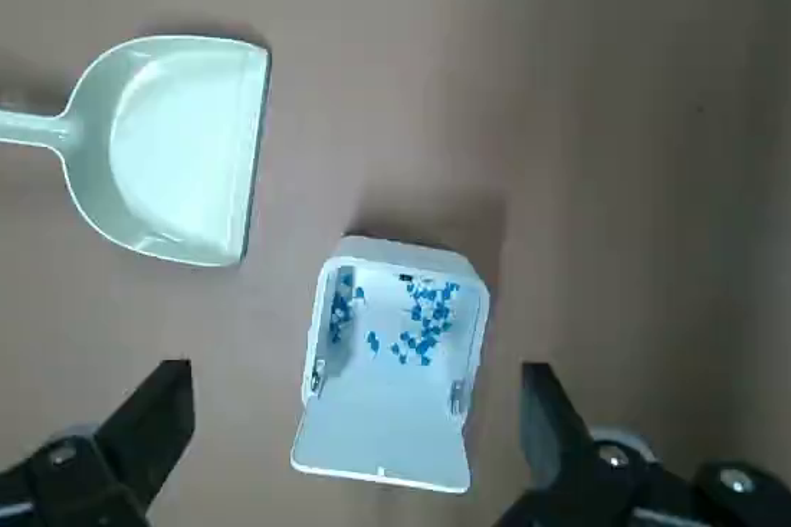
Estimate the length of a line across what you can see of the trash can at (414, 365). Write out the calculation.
Real size ≈ 14.9 cm
Opposite edges: (307, 350), (476, 374)
Apparent size = √((476 - 307)² + (374 - 350)²) = 171 px
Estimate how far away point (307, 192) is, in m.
0.589
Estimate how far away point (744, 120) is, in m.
0.574
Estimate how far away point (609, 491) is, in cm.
8.6
